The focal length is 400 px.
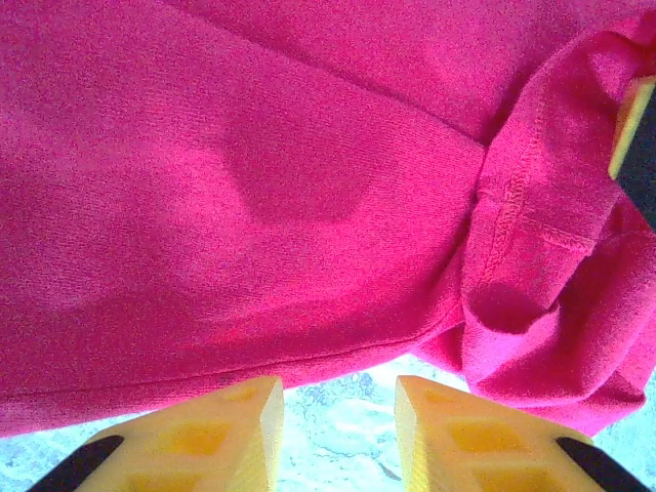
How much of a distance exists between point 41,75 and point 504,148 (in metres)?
0.136

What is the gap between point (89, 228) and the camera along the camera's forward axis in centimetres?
8.7

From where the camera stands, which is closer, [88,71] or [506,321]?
[88,71]

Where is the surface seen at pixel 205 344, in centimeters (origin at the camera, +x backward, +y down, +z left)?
(-10.8, 2.7, 3.4)

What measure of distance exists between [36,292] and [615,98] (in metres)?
0.189

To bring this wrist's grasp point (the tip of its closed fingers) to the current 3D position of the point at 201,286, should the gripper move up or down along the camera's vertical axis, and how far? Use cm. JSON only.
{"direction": "up", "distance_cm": 2.5}

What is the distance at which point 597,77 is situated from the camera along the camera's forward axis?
14.4cm

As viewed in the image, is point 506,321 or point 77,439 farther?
point 506,321

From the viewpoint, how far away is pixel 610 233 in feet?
0.550

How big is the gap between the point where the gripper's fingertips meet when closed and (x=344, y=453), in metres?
0.076

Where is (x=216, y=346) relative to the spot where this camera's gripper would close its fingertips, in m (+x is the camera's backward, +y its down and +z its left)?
(-0.017, -0.007, 0.033)

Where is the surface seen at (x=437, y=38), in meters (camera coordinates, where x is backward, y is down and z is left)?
(-0.126, -0.066, -0.033)

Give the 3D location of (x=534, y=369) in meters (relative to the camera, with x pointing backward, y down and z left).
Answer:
(-0.167, 0.052, -0.085)

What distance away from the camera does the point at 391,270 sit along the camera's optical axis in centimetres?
13.6

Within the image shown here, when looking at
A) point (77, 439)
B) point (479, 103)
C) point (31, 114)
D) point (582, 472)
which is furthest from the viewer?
point (479, 103)

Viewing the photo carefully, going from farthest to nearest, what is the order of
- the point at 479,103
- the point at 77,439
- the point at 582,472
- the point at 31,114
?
the point at 479,103 > the point at 77,439 > the point at 31,114 > the point at 582,472

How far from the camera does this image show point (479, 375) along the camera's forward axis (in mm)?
160

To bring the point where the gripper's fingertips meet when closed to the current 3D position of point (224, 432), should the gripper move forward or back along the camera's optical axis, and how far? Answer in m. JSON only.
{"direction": "back", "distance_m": 0.026}

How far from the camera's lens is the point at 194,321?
10.5 centimetres

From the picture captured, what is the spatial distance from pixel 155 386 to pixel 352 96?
0.304 ft

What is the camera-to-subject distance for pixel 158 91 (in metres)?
0.086

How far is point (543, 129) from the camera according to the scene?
143mm

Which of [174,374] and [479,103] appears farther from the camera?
[479,103]

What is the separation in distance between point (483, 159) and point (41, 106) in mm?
130

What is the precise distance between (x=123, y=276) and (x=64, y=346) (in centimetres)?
2.0

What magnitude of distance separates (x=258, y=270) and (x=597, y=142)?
0.432ft

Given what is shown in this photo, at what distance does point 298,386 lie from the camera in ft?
0.410
